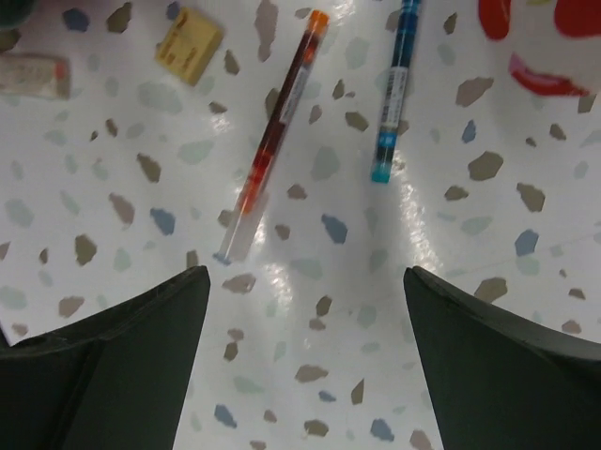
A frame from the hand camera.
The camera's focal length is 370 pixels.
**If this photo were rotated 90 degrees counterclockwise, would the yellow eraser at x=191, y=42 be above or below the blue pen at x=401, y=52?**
below

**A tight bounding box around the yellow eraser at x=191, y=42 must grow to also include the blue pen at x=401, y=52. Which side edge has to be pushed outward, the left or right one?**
right

